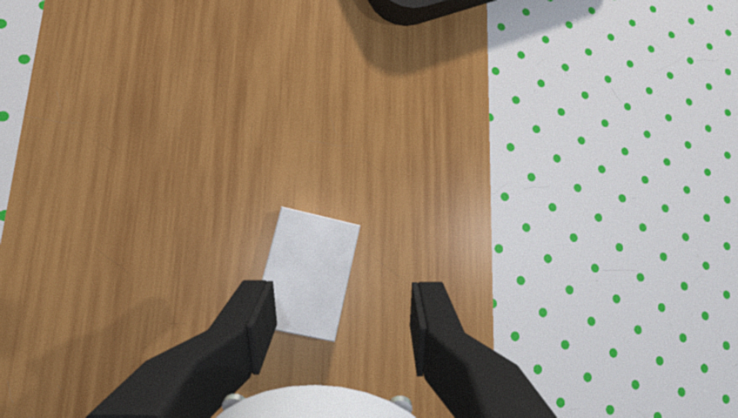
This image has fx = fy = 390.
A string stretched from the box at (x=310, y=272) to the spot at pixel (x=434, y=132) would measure fourteen centimetres.
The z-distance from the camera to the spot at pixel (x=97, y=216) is twenty-five centimetres.
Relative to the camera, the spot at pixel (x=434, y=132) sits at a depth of thirty centimetres.
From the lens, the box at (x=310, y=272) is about twenty-five centimetres away.
